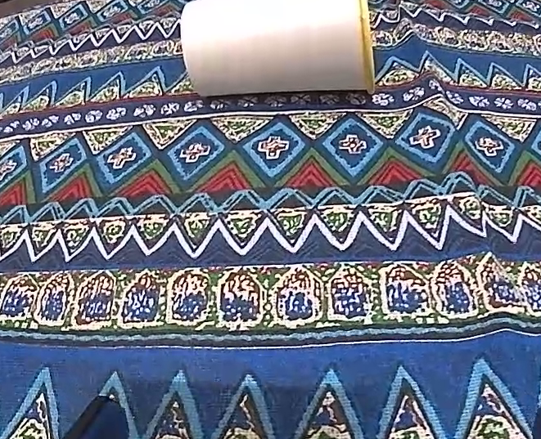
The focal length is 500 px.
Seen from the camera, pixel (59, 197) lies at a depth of 22.4 cm.
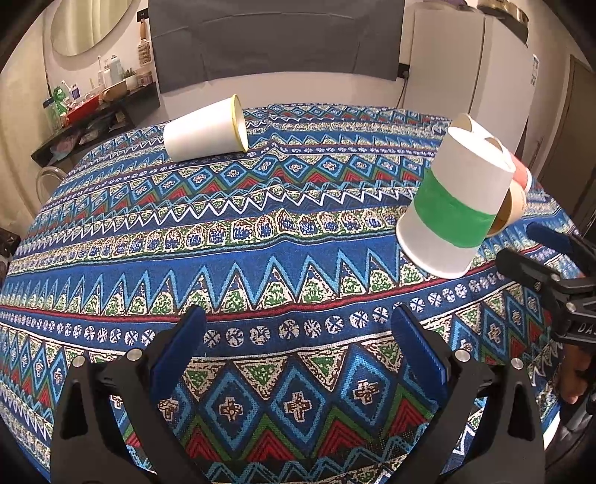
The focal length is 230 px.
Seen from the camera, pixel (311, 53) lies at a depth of 75.8 cm.
